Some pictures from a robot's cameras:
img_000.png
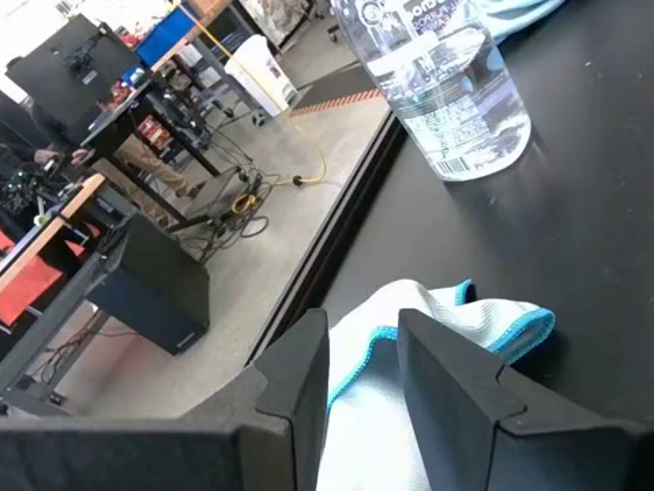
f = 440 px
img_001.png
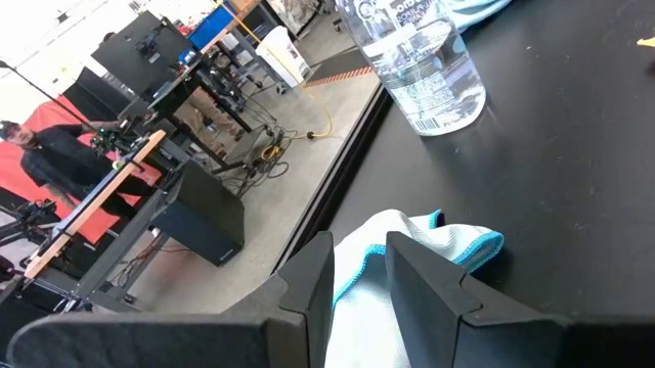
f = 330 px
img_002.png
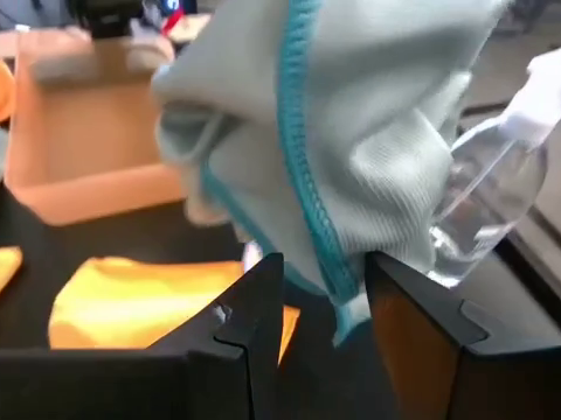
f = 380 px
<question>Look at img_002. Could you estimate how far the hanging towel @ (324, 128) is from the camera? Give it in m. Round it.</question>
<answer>0.1 m</answer>
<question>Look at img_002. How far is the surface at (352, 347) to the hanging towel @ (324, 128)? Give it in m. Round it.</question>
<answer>0.3 m</answer>
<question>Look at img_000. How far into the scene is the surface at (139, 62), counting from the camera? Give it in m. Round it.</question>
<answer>2.9 m</answer>
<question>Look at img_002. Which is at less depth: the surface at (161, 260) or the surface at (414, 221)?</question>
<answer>the surface at (414, 221)</answer>
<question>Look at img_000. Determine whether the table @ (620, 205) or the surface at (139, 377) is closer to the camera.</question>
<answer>the table @ (620, 205)</answer>
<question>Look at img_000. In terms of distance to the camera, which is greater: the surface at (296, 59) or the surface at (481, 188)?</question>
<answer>the surface at (296, 59)</answer>
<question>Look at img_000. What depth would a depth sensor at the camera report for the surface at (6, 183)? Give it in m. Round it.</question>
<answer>2.5 m</answer>
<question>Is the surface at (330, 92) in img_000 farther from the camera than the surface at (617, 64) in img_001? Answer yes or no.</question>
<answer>yes</answer>
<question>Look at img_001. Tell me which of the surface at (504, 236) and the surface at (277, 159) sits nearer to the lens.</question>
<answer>the surface at (504, 236)</answer>
